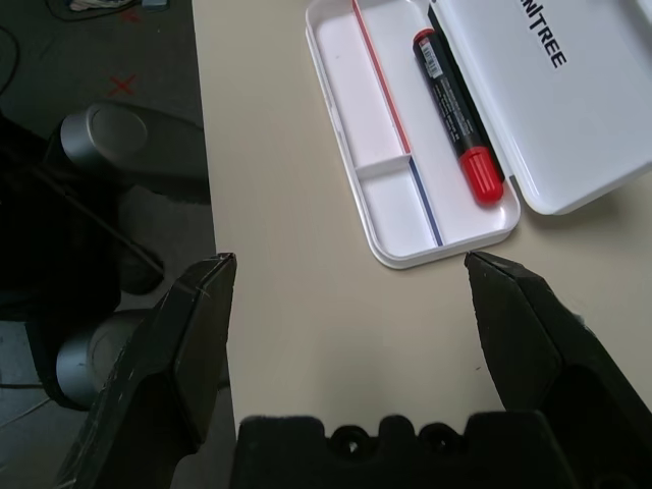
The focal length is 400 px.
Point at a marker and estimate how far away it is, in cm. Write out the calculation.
Location: (476, 162)
Endpoints: (444, 123), (469, 112)
Apparent span = sqrt((469 - 444)^2 + (123 - 112)^2) = 27 px
True span: about 1.6 cm
Depth = focal length * true span / apparent span = 400 * 1.6 / 27 = 23.7 cm
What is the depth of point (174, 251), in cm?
110.9
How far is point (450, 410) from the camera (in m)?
0.209
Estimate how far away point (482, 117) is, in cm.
24.2
